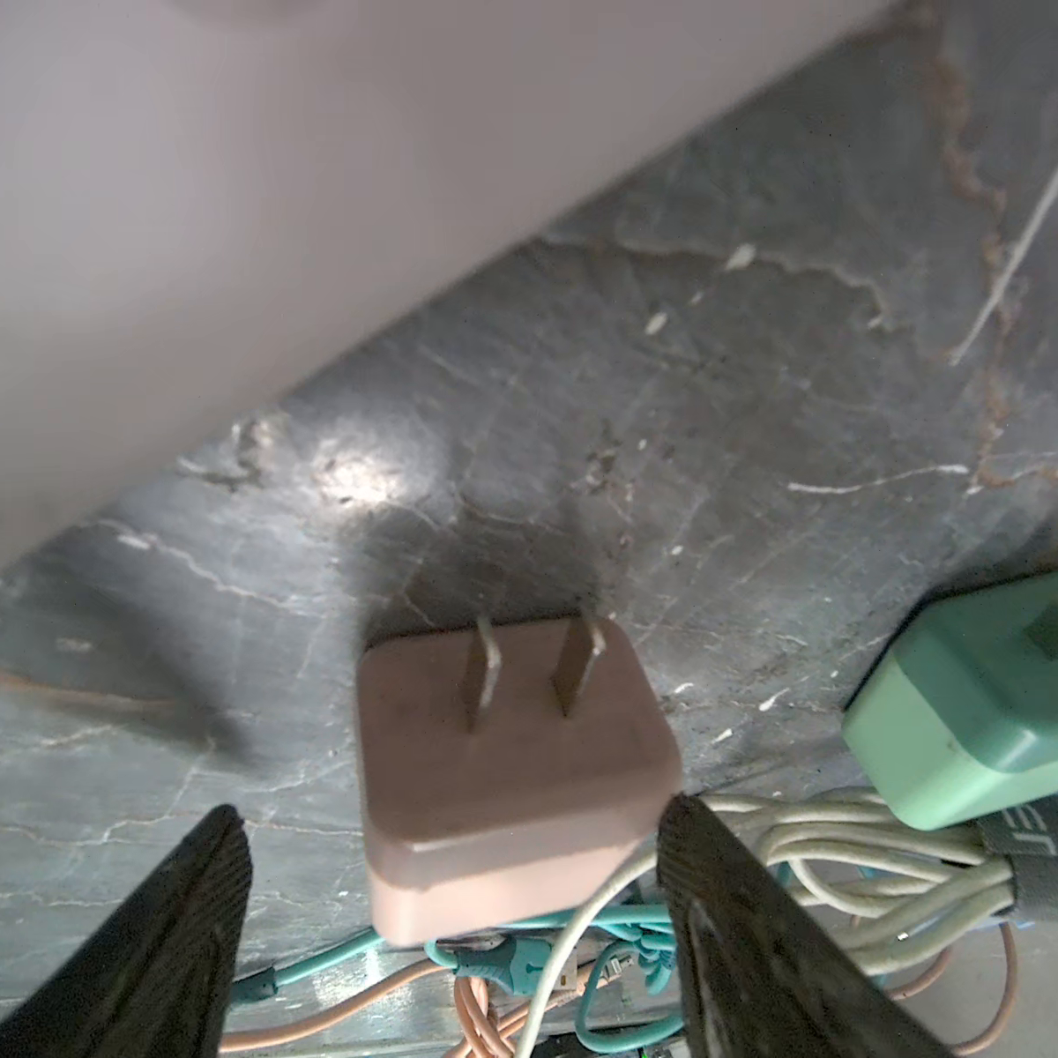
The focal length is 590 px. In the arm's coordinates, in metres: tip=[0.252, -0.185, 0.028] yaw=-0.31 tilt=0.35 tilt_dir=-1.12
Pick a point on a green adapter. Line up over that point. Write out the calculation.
Green adapter: at (1030, 677)
Going straight down, the gripper lands at: (455, 840)
Gap right in the picture ≈ 0.101 m
Gap up in the picture ≈ 0.011 m
Picture right, in the arm's axes = (cos(yaw), sin(yaw)) = (cos(-0.31), sin(-0.31)) = (0.952, -0.305)
Picture up, in the arm's axes = (-sin(yaw), cos(yaw)) = (0.305, 0.952)
Move = gap right × picture right + gap up × picture up = 0.101 × (0.952, -0.305) + 0.011 × (0.305, 0.952) = (0.100, -0.020) m
Target = tip + move = (0.252, -0.185) + (0.100, -0.020) = (0.352, -0.205) m
Distance to move = √(0.100² + (-0.020)²) = 0.102 m
Lined up already (within 0.02 m)? 0.102 ≥ 0.02, so no
